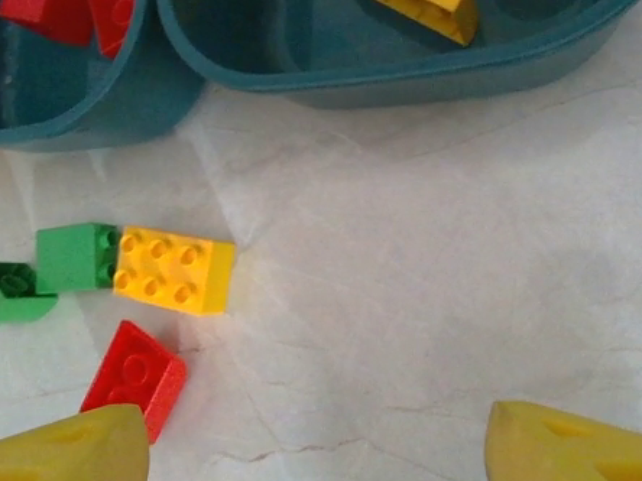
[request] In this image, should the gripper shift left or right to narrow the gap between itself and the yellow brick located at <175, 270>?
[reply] Left.
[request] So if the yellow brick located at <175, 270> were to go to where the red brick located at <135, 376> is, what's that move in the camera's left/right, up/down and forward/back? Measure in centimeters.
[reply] 1.8 cm left, 4.5 cm down, 0.2 cm forward.
